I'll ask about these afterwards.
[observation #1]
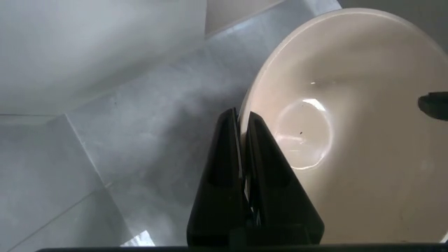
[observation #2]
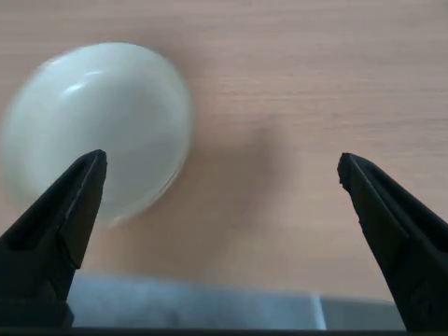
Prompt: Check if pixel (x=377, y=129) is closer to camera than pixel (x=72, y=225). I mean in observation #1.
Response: Yes.

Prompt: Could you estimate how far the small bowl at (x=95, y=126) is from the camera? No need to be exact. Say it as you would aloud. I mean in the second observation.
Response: Two hundred thirty-two millimetres.

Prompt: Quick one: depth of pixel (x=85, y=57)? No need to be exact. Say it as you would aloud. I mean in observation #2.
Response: Two hundred thirty-four millimetres.

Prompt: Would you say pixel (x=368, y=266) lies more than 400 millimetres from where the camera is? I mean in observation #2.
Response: No.

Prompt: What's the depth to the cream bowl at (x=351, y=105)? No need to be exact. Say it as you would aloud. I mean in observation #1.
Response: One hundred fifty-nine millimetres.

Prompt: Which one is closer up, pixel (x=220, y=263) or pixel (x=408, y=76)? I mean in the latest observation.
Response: Pixel (x=220, y=263).

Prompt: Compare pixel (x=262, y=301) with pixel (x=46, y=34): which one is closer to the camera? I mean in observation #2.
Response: Pixel (x=262, y=301).

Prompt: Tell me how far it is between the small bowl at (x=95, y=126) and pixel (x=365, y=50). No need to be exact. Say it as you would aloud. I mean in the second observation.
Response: Two hundred twenty-one millimetres.

